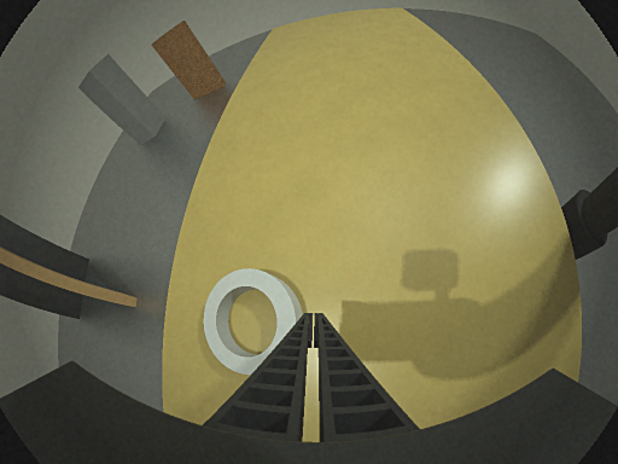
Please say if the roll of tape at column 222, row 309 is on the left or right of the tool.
Left.
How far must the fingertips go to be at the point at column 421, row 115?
31.8 cm.
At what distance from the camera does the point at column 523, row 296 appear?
15.2 cm.
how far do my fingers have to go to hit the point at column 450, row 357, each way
13.4 cm right; 6.3 cm down; 1.7 cm forward.
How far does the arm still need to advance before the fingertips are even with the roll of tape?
8.2 cm.
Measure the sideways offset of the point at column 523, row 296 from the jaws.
23.0 cm right.
